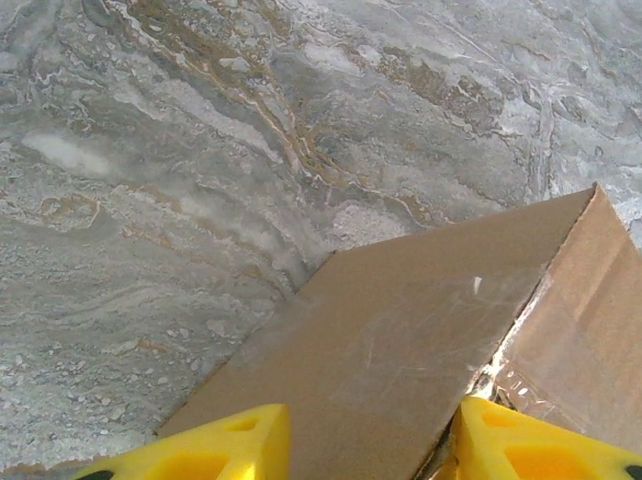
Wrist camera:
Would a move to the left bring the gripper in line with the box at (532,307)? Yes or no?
No.
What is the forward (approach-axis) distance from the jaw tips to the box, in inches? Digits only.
0.8
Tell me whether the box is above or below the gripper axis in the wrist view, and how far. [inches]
up by 0.7
